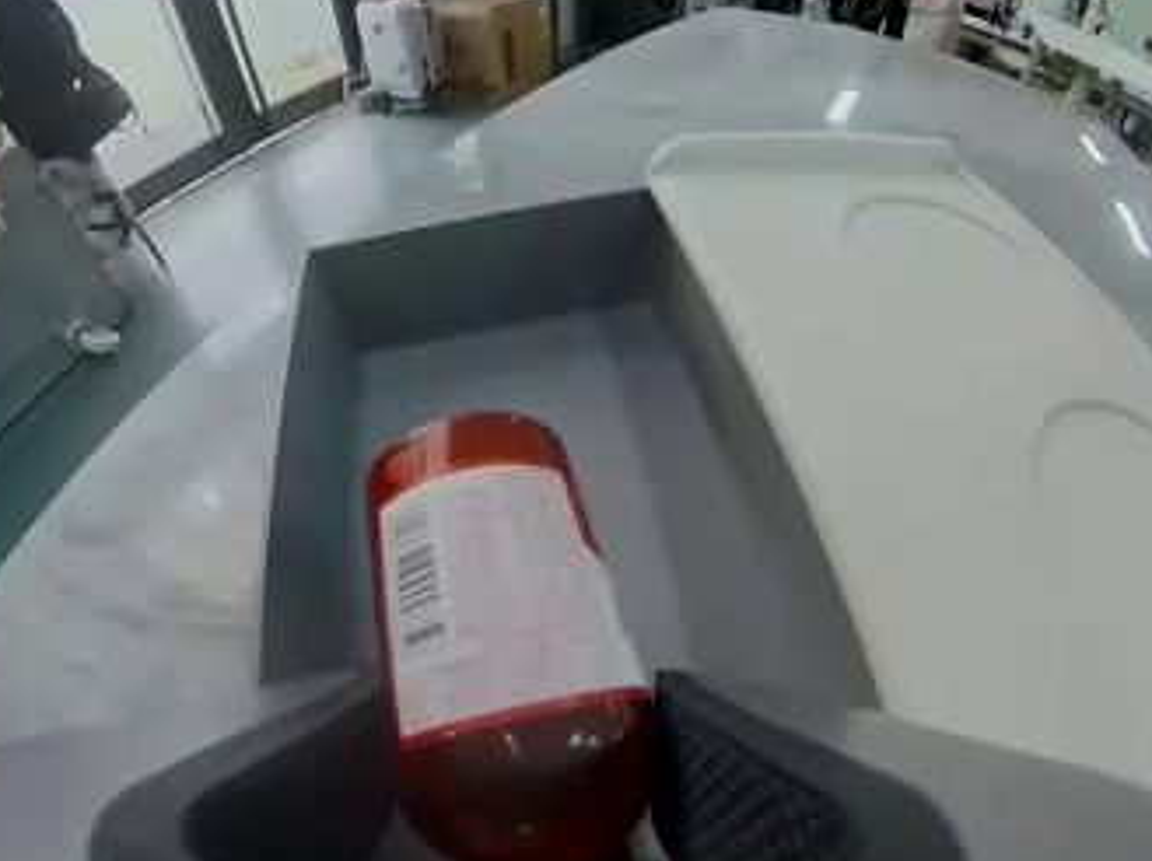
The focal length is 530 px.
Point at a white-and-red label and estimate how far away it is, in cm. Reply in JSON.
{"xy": [498, 600], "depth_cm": 7.6}
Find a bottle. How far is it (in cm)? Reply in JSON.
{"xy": [516, 677], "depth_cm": 6.9}
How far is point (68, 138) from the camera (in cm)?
133.0
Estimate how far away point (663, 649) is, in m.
0.140
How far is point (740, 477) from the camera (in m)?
0.159
